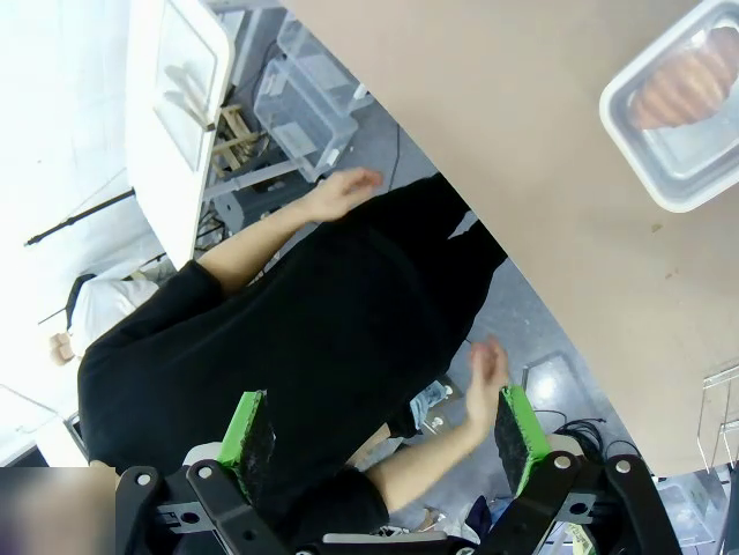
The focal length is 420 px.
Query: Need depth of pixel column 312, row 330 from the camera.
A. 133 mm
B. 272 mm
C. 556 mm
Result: C.
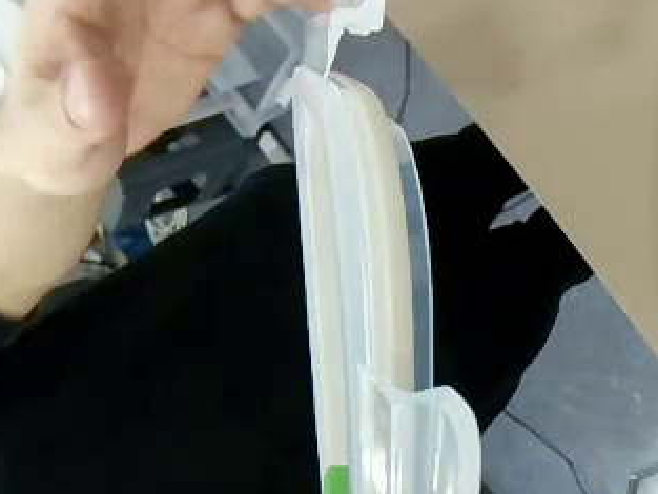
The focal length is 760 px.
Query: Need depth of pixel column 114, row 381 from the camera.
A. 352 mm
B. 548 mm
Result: B.
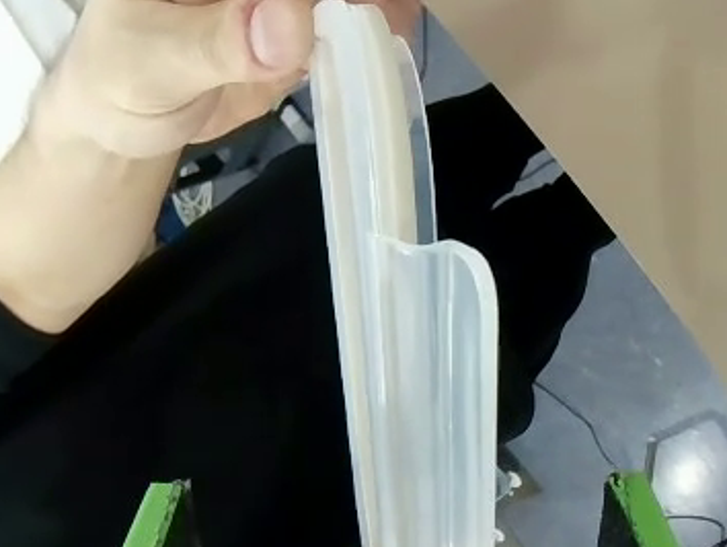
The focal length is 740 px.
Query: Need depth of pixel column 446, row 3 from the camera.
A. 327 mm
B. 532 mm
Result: B.
